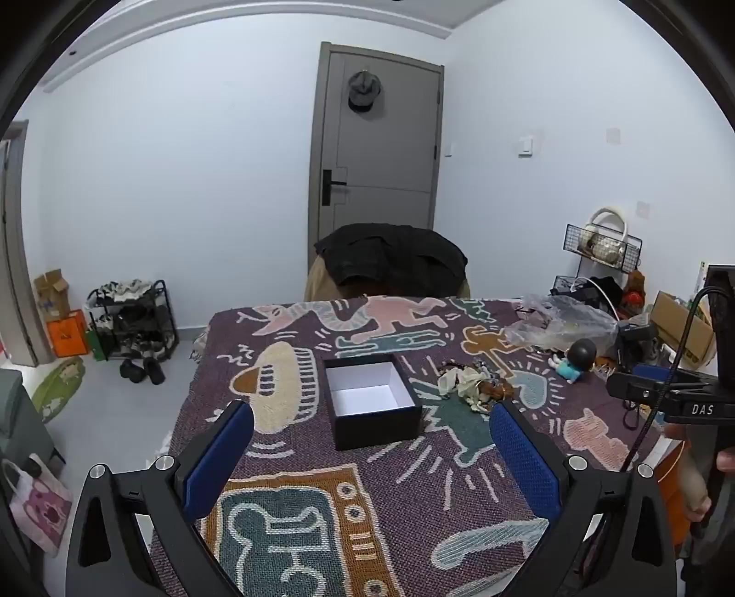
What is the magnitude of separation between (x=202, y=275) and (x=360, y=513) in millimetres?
1855

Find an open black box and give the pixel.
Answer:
(373, 404)

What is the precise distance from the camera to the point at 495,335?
0.61 meters

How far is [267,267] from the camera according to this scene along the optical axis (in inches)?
69.65

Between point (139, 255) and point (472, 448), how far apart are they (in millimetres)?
2094

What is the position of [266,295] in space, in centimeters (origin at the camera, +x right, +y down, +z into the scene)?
(-71.2, -16.5, 185.6)

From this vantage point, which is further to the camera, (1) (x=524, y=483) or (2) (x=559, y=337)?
(2) (x=559, y=337)

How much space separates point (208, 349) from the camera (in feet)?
1.53

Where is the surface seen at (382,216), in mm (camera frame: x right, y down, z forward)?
(87, -705, 1841)

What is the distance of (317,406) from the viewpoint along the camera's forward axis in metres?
0.38

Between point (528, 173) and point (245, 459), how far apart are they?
143.2cm

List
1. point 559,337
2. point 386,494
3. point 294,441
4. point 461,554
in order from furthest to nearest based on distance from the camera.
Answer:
point 559,337, point 294,441, point 386,494, point 461,554

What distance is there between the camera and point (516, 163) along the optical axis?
108.9cm

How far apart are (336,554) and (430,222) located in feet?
6.72

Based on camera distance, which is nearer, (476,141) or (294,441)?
(294,441)

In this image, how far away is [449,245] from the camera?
91.2 centimetres

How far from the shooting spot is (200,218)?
147.3 centimetres

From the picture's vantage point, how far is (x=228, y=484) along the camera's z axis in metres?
0.24
